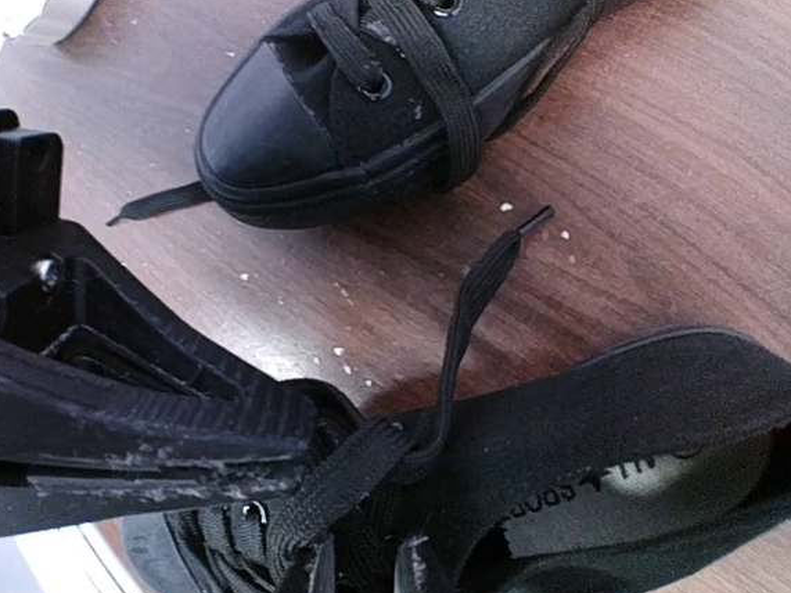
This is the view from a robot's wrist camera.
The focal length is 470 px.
The way the shoe @ [369, 101] must go, vertically in the frame, to land at the printed insole @ [651, 496] is down.
The correct sideways move for the gripper to avoid the printed insole @ [651, 496] is to the left.
Horizontally in the image, the printed insole @ [651, 496] is, relative to the shoe @ [369, 101], to the right.
